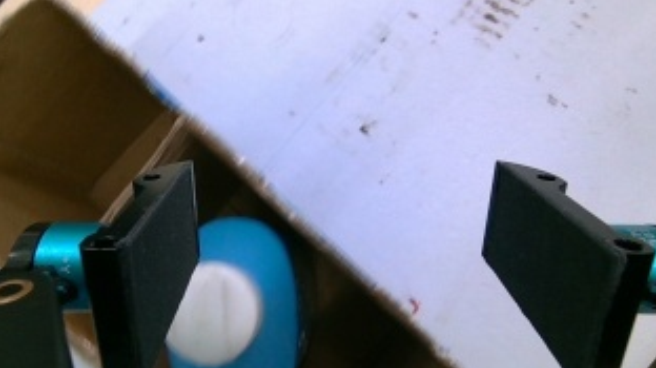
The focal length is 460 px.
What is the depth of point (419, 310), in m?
0.328
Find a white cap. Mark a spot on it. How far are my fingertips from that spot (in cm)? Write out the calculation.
Where the fingertips would meet: pixel (341, 213), depth ≈ 11.4 cm
White cap: pixel (217, 320), depth ≈ 14.8 cm
Ahead = object depth - fingertip depth = 14.8 - 11.4 = 3.4 cm
Right of the fingertips ≈ -3.7 cm
Down from the fingertips ≈ 3.7 cm
Total distance = sqrt(ahead^2 + right^2 + down^2) = sqrt(3.4^2 + (-3.7)^2 + 3.7^2) = 6.2 cm
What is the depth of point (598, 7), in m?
0.355
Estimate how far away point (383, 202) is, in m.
0.343
